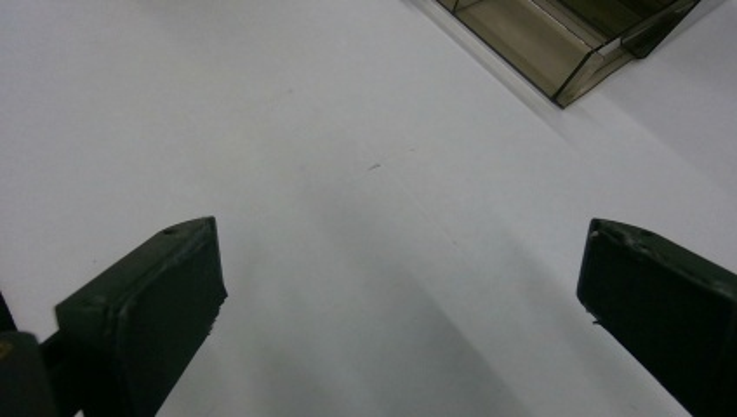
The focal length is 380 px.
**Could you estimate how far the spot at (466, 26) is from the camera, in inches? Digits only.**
8

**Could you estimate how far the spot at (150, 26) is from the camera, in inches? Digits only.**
7

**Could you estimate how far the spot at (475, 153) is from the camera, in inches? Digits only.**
6

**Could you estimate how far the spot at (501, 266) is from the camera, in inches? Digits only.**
5

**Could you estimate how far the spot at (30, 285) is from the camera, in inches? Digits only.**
4

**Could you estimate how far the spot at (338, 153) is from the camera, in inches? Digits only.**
6

